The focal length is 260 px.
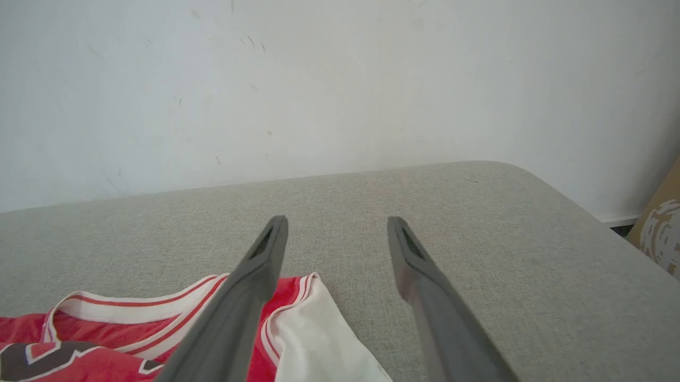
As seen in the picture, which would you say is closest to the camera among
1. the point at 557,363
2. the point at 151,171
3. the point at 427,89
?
the point at 557,363

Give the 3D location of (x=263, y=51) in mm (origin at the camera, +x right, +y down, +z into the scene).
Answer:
(-129, -240, 451)

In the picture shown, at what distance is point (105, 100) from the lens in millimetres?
487

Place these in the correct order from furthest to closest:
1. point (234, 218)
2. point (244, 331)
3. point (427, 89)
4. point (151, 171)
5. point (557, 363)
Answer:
1. point (151, 171)
2. point (427, 89)
3. point (234, 218)
4. point (557, 363)
5. point (244, 331)

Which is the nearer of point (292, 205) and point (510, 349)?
point (510, 349)

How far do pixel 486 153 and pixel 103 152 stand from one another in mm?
818

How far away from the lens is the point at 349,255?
0.259 meters

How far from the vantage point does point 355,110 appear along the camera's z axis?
1.670ft

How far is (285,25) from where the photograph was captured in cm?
43.1

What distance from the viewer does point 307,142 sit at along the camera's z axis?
0.543m

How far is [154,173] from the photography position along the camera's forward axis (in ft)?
1.883

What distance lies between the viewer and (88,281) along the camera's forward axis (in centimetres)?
25.4

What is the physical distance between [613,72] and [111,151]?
1022 millimetres

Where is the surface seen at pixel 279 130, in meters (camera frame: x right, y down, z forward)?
(-0.118, -0.119, 0.528)

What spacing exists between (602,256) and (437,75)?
368mm

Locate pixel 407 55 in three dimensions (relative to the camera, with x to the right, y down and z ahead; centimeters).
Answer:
(12.3, -23.7, 45.9)

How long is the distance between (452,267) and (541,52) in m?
0.466

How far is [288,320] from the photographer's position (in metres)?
0.179

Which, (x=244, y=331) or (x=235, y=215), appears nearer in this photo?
(x=244, y=331)

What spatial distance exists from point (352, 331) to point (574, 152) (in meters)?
0.661

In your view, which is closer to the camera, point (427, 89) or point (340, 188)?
point (340, 188)

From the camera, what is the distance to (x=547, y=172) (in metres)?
0.589

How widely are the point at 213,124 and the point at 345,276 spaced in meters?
0.431
